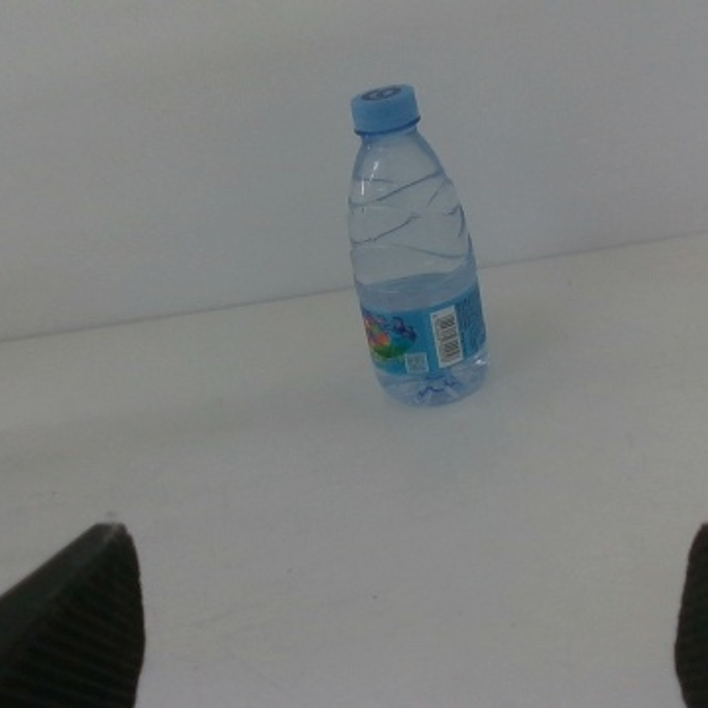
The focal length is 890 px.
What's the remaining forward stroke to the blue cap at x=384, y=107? 34.3 cm
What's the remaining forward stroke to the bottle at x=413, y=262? 34.2 cm
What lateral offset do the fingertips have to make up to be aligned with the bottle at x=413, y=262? Right: 1.9 cm
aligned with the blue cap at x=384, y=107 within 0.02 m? No
